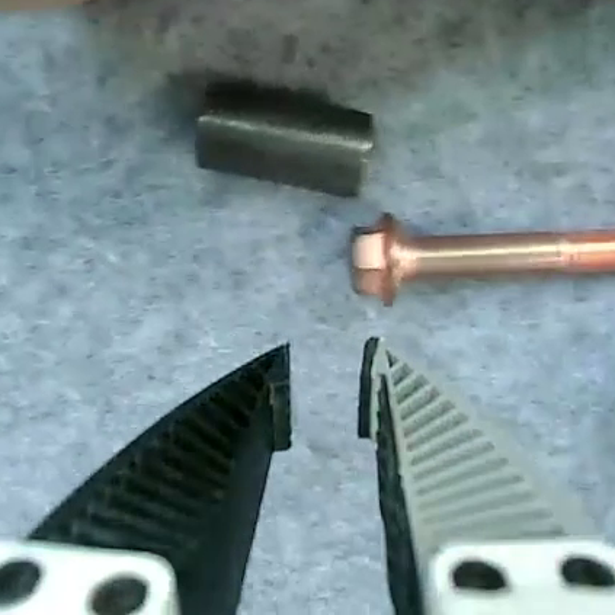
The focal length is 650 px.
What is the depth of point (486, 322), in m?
0.158
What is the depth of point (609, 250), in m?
0.141
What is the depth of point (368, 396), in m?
0.121
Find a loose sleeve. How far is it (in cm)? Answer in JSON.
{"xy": [284, 154], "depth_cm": 13.0}
